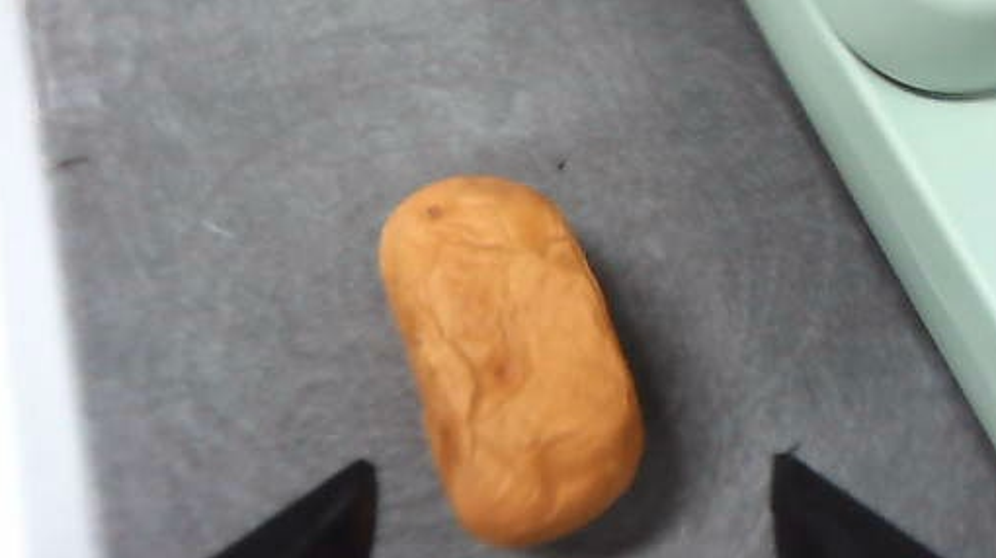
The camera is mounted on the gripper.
Q1. How much does the wrist need to advance for the fingertips to be even with the potato, in cm?
A1. 5.6

Q2. How far should the hand move laterally to line up with the potato, in cm?
A2. left: 0.9

